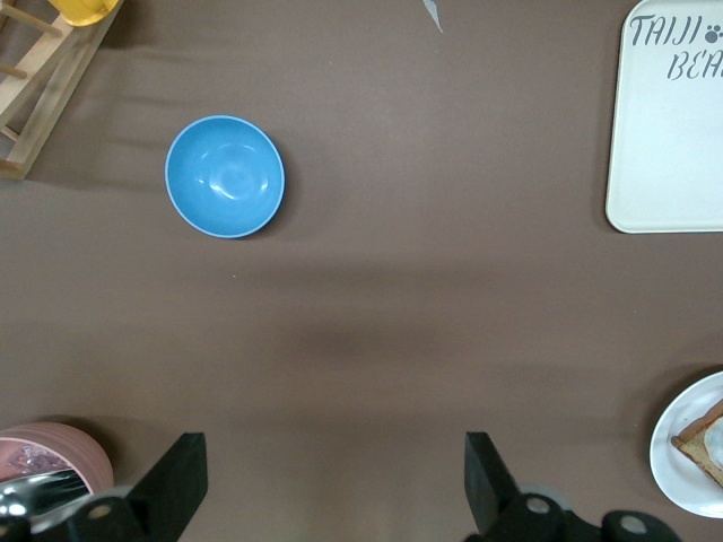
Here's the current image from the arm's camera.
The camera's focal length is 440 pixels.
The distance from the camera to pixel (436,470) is 24.4 inches.
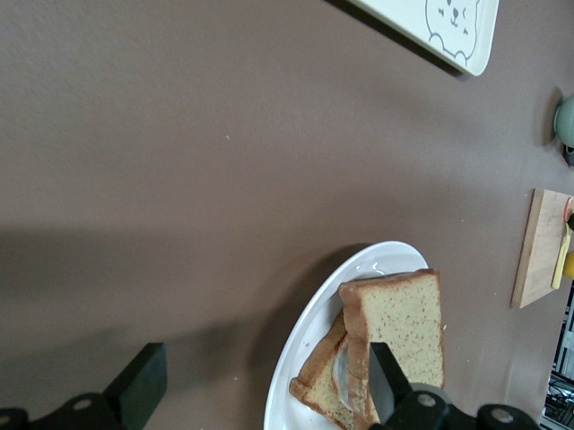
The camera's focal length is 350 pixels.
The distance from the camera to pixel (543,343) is 37.4 inches.
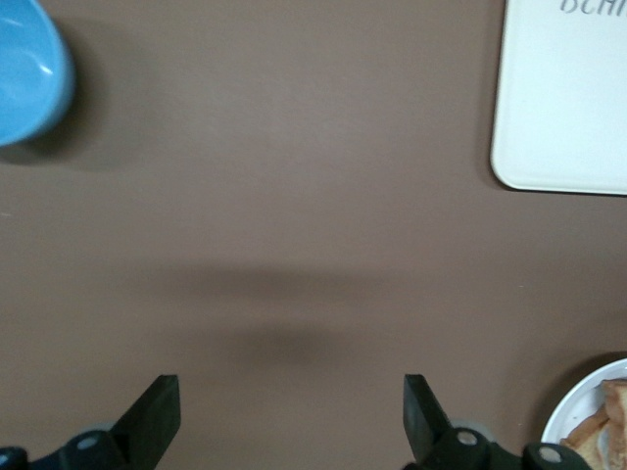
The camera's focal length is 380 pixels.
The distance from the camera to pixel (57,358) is 14.8 inches.
